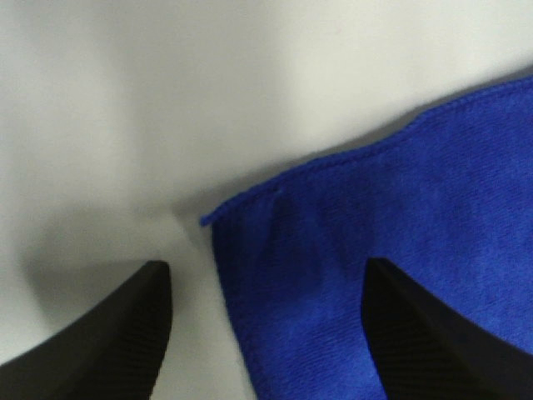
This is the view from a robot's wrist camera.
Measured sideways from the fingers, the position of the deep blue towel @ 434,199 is 0.055 m right.
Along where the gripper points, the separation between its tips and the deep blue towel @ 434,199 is 0.020 m.
